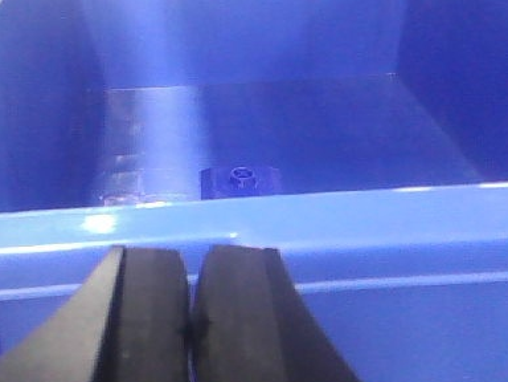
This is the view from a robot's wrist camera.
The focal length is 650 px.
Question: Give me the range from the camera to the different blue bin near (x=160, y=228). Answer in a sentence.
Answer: From the viewpoint of this photo, the different blue bin near (x=160, y=228) is 17.2 cm away.

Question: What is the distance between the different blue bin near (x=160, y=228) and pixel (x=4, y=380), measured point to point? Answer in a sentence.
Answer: The distance separating the different blue bin near (x=160, y=228) and pixel (x=4, y=380) is roughly 10.0 cm.

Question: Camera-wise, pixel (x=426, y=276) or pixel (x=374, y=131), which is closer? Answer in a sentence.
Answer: In this photo, of pixel (x=426, y=276) and pixel (x=374, y=131), the one closer to the camera is pixel (x=426, y=276).

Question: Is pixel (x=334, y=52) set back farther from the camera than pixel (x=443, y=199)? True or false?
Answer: true

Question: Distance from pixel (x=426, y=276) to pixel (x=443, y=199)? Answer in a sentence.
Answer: The 3D distance between pixel (x=443, y=199) and pixel (x=426, y=276) comes to 2.2 cm.

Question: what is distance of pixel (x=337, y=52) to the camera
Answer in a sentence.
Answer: From the viewpoint of this photo, pixel (x=337, y=52) is 63.6 cm away.

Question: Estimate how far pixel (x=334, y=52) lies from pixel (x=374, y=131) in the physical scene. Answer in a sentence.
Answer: The Euclidean distance from pixel (x=374, y=131) to pixel (x=334, y=52) measures 11.5 cm.

